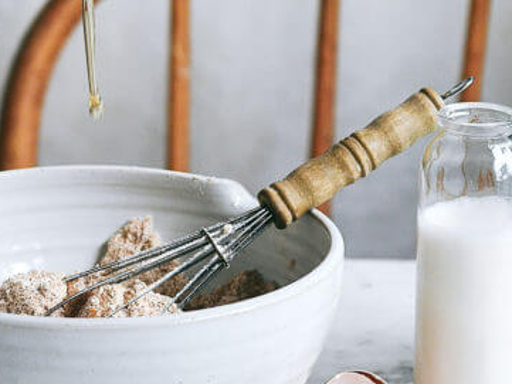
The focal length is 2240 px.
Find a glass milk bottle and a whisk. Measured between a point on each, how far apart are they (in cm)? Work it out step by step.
Glass milk bottle: at (472, 277), depth ~ 115.2 cm
Whisk: at (275, 204), depth ~ 113.3 cm
Gap in the image plane ~ 11.0 cm
Depth gap = 115.2 - 113.3 = 1.9 cm
Total distance = sqrt(gap in the image plane**2 + depth gap**2) = sqrt(11.0**2 + 1.9**2) = 11.2 cm
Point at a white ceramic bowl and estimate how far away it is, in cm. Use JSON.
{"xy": [85, 367], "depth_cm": 104.7}
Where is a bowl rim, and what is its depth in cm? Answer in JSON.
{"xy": [109, 323], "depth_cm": 104.1}
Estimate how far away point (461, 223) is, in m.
1.16
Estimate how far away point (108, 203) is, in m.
1.27
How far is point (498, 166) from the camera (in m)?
1.16
